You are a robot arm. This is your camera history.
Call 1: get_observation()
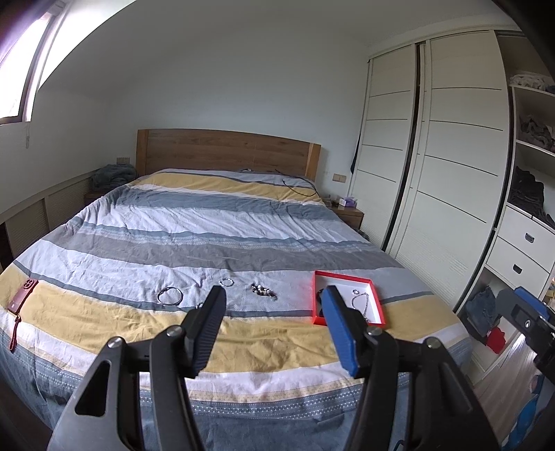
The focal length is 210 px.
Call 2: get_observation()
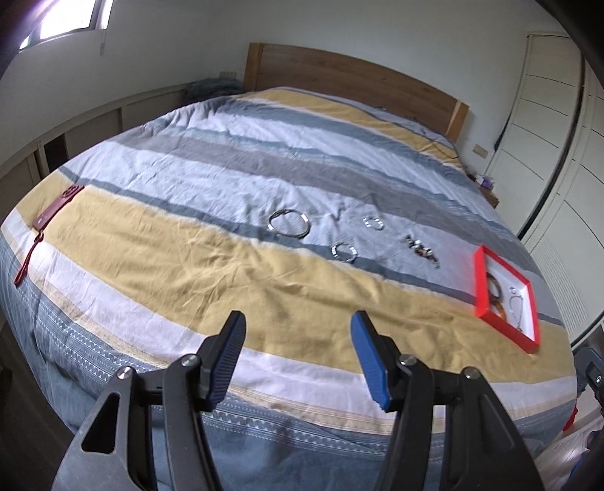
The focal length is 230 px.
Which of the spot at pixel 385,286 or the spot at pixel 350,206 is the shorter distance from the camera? Pretty sure it's the spot at pixel 385,286.
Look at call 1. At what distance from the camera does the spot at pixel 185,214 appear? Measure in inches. Its depth is about 41.4 in.
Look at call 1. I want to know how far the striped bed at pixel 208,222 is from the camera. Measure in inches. Looks like 39.3 in.
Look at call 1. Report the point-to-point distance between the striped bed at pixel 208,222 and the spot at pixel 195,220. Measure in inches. ~2.8 in
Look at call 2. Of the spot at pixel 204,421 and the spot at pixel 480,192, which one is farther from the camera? The spot at pixel 480,192 is further away.
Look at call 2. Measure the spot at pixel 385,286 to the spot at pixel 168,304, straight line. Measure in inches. roughly 11.8 in
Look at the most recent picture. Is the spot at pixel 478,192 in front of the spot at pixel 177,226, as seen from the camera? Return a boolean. False
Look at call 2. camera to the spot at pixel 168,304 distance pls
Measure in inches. About 9.5 in.
